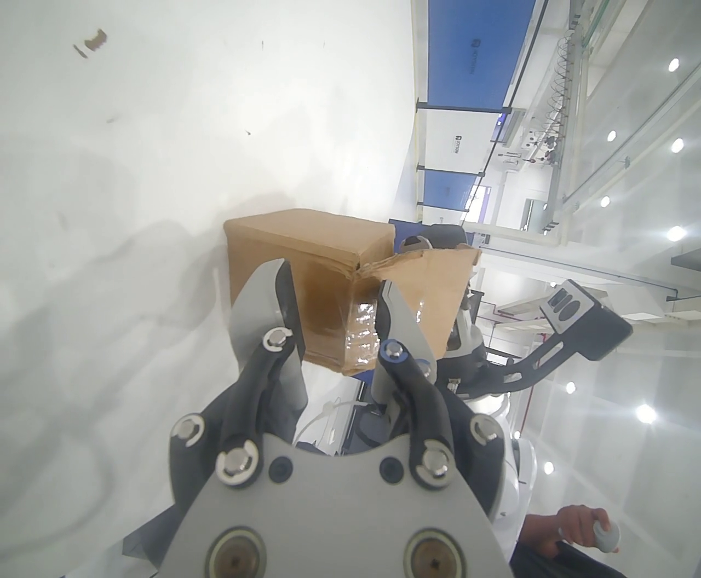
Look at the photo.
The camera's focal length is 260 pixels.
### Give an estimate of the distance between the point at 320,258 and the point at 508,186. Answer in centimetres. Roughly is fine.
737 centimetres

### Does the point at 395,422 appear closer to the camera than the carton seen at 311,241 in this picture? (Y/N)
Y

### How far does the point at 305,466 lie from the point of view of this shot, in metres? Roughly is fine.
0.06 metres

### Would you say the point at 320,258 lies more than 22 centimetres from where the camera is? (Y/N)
N

